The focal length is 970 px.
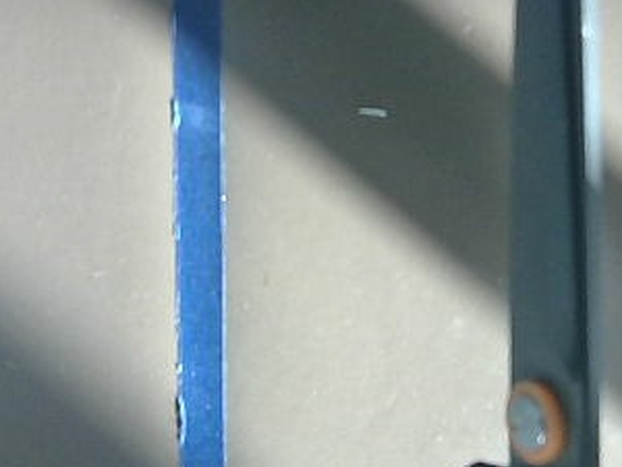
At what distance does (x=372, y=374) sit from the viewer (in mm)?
194

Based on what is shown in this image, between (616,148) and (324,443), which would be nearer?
(616,148)

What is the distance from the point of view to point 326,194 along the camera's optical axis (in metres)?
0.191

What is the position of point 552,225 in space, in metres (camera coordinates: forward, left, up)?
(0.122, -0.031, 0.001)

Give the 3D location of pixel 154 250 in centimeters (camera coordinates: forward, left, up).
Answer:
(20.4, 3.1, -0.3)

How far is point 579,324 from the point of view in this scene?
11.9 cm

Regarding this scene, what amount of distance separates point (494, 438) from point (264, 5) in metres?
0.095

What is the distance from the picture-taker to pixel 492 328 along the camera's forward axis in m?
0.185

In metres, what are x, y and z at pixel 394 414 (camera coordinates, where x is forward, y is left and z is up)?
(0.193, -0.017, -0.036)

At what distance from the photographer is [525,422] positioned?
126 mm

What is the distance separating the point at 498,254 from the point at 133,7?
0.086 m

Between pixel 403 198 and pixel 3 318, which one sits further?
pixel 3 318

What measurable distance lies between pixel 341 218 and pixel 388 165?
1.4 cm

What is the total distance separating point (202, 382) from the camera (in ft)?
0.673

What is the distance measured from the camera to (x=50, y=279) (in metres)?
0.212

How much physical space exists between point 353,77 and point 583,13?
0.073 m

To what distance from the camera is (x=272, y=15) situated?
0.190 m

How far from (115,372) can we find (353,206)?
64mm

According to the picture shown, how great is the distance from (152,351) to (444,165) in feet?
0.240

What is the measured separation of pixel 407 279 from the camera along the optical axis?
18.9cm
